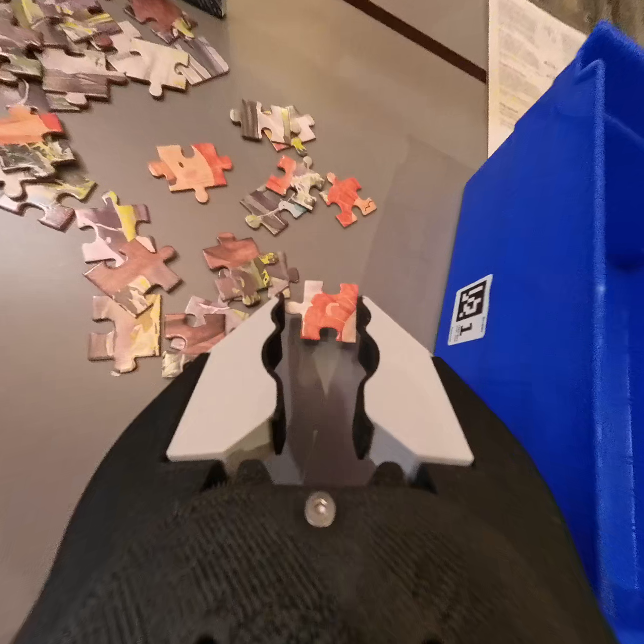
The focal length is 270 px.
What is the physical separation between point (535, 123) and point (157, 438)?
244 mm

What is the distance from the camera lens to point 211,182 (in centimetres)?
17.1

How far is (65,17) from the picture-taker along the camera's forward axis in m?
0.17

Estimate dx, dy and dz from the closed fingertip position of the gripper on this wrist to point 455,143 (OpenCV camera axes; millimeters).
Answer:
(121, -146, 91)

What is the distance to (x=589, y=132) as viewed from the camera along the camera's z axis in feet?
0.39

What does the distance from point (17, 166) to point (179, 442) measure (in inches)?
7.20

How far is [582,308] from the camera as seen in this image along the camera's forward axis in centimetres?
9.5

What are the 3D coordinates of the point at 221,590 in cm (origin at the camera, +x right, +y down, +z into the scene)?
(-1.5, 4.0, 4.1)

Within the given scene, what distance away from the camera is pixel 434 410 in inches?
2.89

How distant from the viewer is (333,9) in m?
0.24

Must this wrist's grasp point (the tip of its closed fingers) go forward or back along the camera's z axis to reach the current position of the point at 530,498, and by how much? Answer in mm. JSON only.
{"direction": "back", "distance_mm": 98}

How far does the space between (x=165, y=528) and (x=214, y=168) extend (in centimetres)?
19.0

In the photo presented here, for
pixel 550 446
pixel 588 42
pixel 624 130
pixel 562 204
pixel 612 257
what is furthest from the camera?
pixel 612 257

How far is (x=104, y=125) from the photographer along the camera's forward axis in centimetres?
16.3

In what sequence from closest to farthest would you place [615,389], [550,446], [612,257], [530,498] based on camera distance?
[530,498]
[550,446]
[615,389]
[612,257]

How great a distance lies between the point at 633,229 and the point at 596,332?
234 mm

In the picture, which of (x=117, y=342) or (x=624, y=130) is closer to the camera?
(x=117, y=342)

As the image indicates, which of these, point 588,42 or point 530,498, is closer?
point 530,498

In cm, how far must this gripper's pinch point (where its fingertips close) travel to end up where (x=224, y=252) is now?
6.6

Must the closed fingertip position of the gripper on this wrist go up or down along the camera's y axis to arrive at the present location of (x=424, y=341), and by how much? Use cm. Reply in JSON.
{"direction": "down", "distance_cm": 2.8}

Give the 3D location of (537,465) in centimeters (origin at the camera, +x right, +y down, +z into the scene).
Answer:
(7.3, 4.9, 9.2)

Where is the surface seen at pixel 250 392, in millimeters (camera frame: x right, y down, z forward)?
(-21, 21, 78)

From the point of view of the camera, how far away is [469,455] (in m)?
0.06

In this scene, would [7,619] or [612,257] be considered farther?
[612,257]

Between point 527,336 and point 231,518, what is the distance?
0.13 m

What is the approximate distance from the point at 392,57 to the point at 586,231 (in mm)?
253

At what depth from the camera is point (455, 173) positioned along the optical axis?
0.769 ft
